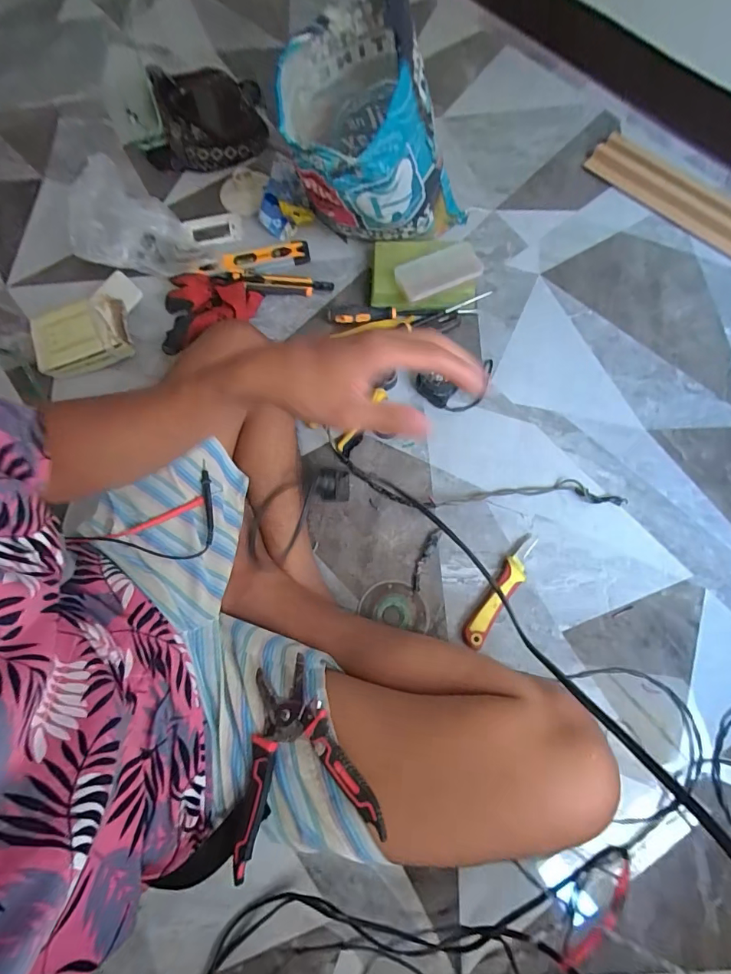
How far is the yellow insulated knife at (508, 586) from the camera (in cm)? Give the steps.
Edges: (534, 537), (467, 646)
Actual span across the line of sight ≈ 16.8 cm
Span in the image = sqrt((534 - 467)^2 + (646 - 537)^2) = 128 px
Focal length ≈ 440 px
Distance from the camera = focal length * actual span / span in the image = 440 * 16.8 / 128 = 57.8 cm
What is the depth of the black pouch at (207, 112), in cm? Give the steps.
Edges: (146, 152), (263, 151)
Actual span across the line of sight ≈ 22.9 cm
Span in the image = sqrt((263 - 146)^2 + (152 - 151)^2) = 117 px
Distance from the camera = focal length * actual span / span in the image = 440 * 22.9 / 117 = 86.1 cm
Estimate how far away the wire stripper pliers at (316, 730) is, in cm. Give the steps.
Edges: (301, 655), (236, 883)
Actual span across the line of sight ≈ 21.1 cm
Span in the image = sqrt((301 - 236)^2 + (883 - 655)^2) = 237 px
Distance from the camera = focal length * actual span / span in the image = 440 * 21.1 / 237 = 39.2 cm
